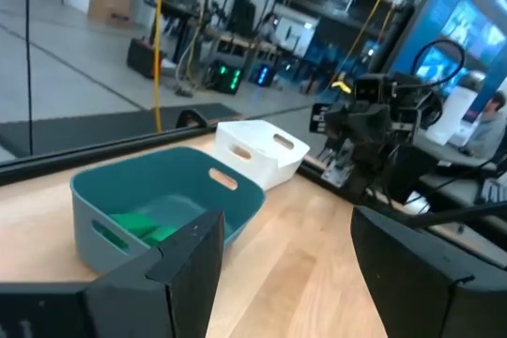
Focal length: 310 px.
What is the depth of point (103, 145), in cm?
46.2
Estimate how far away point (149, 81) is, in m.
3.677
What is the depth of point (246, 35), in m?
4.756
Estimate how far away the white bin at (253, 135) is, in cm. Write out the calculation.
True size ≈ 18.4 cm
Opposite edges: (217, 125), (294, 172)
Apparent size = √((294 − 217)² + (172 − 125)²) = 90 px
Distance from the camera = focal length × true size / apparent size = 310 × 18.4 / 90 = 63.4 cm
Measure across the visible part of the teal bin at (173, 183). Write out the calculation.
True size ≈ 20.9 cm
Opposite edges: (74, 225), (254, 183)
Apparent size = √((254 − 74)² + (225 − 183)²) = 185 px
